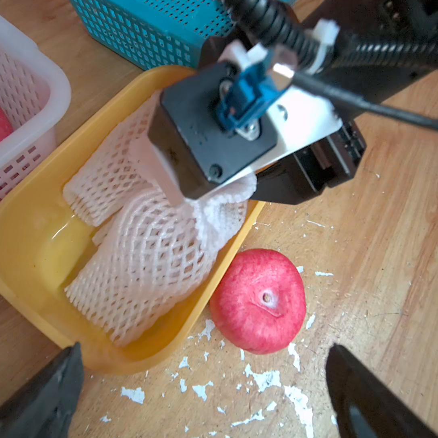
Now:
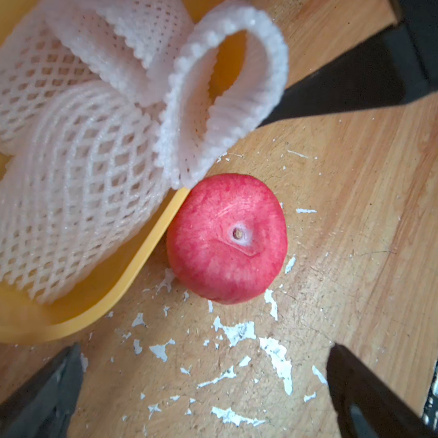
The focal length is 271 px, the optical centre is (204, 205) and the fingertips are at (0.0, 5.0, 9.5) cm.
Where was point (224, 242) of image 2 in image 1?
[256, 304]
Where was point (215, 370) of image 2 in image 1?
[246, 412]
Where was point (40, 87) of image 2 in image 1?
[121, 180]
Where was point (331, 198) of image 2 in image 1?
[346, 263]
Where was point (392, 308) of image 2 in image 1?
[405, 367]
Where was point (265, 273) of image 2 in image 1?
[288, 331]
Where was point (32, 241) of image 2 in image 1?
[118, 295]
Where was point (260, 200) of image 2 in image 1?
[284, 272]
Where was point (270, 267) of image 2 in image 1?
[292, 327]
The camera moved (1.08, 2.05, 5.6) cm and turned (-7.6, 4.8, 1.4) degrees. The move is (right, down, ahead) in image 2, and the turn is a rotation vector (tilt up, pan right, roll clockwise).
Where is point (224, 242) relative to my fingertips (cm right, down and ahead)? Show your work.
Match in image 1: (256, 304)
Lens distortion: small, but non-square pixels can throw off triangulation
Depth ≈ 14.5 cm
Right of the camera ≈ 1.1 cm
Down from the camera ≈ 1.8 cm
Offset = (right, down, depth) - fingertips = (1.1, 1.8, 14.5) - (0.0, 5.0, 9.5) = (1.1, -3.2, 5.0) cm
If I closed now, would that point be between the fingertips? no
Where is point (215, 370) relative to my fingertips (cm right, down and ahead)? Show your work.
Match in image 1: (246, 412)
Lens distortion: small, but non-square pixels can throw off triangulation
Depth ≈ 18.5 cm
Right of the camera ≈ 0.7 cm
Down from the camera ≈ 10.6 cm
Offset = (right, down, depth) - fingertips = (0.7, 10.6, 18.5) - (0.0, 5.0, 9.5) = (0.7, 5.6, 9.0) cm
If I closed now, would that point be between the fingertips? no
